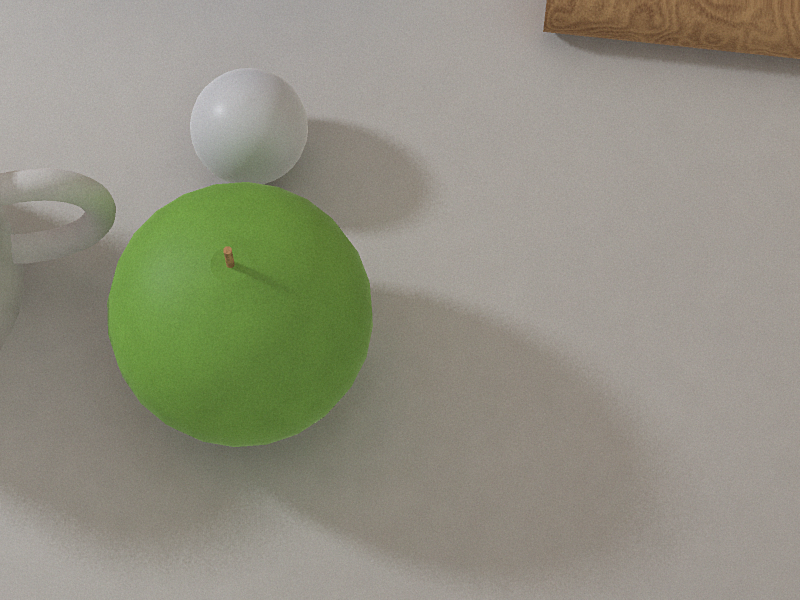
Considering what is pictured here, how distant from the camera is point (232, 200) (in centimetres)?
60.2

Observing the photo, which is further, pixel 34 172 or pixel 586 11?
pixel 586 11

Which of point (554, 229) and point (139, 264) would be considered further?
point (554, 229)

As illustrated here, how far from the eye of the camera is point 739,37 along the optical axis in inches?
26.93

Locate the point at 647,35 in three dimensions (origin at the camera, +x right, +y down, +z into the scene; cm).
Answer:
(8.6, -9.2, 68.9)

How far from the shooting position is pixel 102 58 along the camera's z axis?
0.703m

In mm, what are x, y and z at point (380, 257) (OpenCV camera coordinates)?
(-7, -14, 672)

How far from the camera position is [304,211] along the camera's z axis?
607 mm

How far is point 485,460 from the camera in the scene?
643mm

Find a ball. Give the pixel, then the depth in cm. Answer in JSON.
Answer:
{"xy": [249, 126], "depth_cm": 64.9}

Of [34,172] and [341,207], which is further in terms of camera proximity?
[341,207]

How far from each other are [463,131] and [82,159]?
133 mm

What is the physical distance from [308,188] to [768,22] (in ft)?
0.552

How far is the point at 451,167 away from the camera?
685mm

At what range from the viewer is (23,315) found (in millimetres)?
664

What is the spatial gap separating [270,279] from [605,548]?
0.142 m

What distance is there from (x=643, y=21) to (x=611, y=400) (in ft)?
0.442

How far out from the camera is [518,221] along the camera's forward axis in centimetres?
67.7
